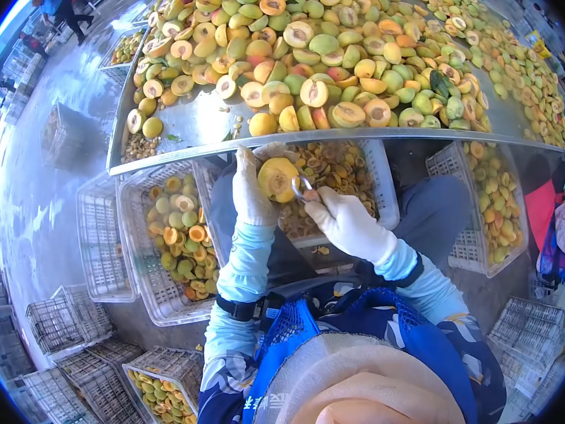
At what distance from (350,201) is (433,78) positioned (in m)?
0.419

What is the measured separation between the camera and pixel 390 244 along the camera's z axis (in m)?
0.273

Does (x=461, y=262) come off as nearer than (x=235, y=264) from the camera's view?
No

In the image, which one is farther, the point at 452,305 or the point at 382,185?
the point at 382,185

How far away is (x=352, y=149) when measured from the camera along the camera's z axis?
27.04 inches

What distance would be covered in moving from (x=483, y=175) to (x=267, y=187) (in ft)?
2.523

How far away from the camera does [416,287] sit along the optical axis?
0.279 meters

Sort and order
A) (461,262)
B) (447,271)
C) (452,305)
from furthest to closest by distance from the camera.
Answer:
(447,271) → (461,262) → (452,305)

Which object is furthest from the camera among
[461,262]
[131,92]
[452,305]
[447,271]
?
[447,271]

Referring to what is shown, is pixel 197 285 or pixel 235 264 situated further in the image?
pixel 197 285

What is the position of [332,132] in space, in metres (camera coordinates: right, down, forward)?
(0.097, -0.152, 0.395)

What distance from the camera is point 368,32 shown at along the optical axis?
37.4 cm

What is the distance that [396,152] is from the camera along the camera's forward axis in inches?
30.87

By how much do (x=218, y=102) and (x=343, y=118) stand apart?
306 mm

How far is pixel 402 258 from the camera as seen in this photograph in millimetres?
270

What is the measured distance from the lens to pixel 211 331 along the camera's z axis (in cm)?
30.7

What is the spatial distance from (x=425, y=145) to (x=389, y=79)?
0.561m

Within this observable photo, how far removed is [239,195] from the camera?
11.18 inches

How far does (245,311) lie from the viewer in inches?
12.61

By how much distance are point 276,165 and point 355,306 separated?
0.259 metres

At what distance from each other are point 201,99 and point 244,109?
0.439ft

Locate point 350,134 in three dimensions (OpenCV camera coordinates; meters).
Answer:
(0.134, -0.151, 0.393)

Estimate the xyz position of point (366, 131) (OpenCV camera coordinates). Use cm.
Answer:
(16.7, -15.8, 38.8)
